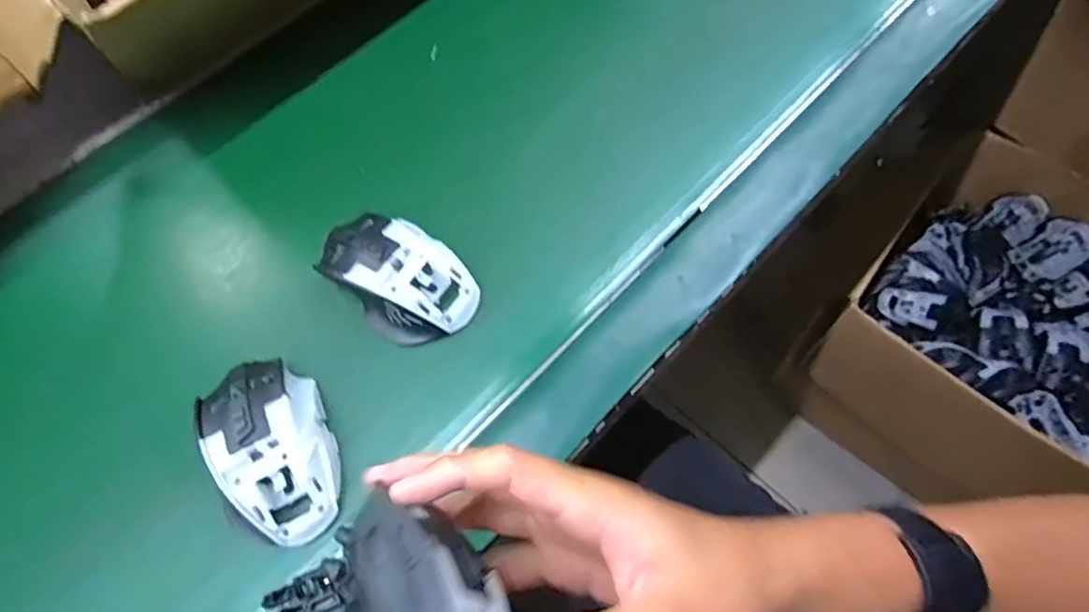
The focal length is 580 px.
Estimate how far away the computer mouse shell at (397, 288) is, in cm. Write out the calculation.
Edges: (345, 223), (455, 333)
Actual span ≈ 10.5 cm
Span in the image = √((455 - 345)² + (333 - 223)²) = 156 px
Depth = focal length · actual span / span in the image = 580 · 10.5 / 156 = 39.0 cm
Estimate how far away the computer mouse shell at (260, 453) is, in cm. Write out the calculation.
Edges: (280, 358), (280, 547)
Actual span ≈ 11.2 cm
Span in the image = 547 - 358 = 189 px
Depth = focal length · actual span / span in the image = 580 · 11.2 / 189 = 34.4 cm
